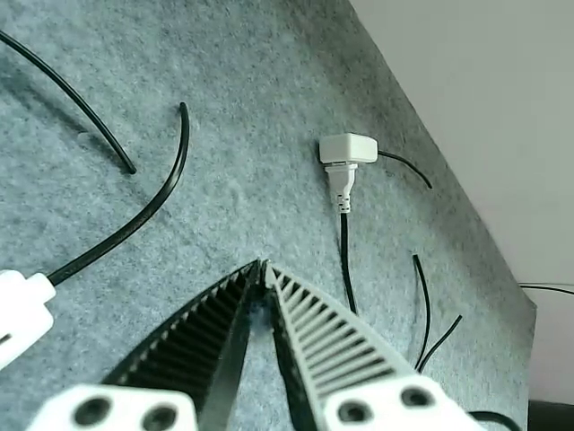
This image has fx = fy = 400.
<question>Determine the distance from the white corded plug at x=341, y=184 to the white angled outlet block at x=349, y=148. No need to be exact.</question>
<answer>1 inch</answer>
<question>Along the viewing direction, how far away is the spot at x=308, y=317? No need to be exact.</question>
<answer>4 inches</answer>
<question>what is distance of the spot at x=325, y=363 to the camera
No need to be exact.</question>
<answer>3 inches</answer>
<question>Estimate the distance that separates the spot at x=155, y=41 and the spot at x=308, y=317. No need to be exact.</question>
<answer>8 inches</answer>
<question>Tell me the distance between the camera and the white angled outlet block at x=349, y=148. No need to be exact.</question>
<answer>12 inches</answer>
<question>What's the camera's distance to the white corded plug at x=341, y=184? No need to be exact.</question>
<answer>12 inches</answer>
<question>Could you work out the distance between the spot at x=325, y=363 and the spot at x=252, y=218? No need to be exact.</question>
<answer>7 inches</answer>
